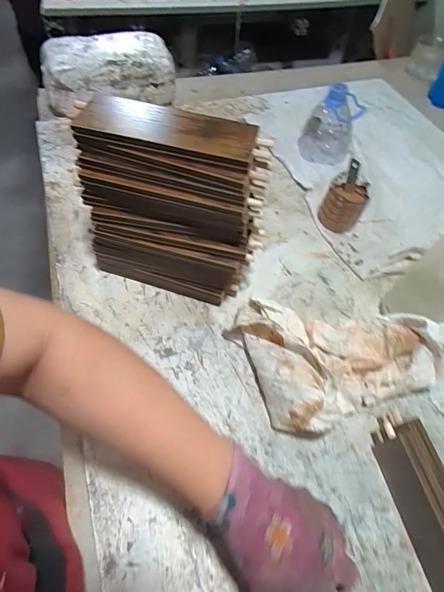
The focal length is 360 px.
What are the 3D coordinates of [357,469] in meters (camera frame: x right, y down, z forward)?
(0.152, 0.194, 0.400)

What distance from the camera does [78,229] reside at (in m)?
0.58

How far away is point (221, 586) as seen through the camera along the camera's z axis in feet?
1.09

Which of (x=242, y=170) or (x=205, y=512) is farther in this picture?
(x=242, y=170)

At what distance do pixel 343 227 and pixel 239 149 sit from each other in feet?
0.98

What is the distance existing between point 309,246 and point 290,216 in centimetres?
7.3

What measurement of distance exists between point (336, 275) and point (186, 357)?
266 millimetres

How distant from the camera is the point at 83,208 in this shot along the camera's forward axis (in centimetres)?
60.1

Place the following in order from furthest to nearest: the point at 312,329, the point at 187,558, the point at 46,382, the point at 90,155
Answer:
the point at 312,329
the point at 90,155
the point at 187,558
the point at 46,382

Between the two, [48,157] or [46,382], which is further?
[48,157]

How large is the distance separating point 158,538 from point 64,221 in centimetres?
47.2

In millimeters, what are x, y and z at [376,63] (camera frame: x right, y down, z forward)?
(412, -619, 951)

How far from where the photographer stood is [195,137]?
14.13 inches

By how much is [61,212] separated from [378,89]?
79.4 cm

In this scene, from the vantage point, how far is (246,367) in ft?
1.50

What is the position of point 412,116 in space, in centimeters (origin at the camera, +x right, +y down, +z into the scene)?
(42.9, -40.4, 80.5)

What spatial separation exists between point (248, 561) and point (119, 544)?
5.82 inches

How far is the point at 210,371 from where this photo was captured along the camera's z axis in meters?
0.45

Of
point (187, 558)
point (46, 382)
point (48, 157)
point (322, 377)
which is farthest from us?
point (48, 157)

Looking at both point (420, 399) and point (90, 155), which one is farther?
point (420, 399)

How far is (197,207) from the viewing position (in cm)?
38.3

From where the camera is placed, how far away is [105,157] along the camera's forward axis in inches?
14.87

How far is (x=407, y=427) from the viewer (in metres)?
0.37
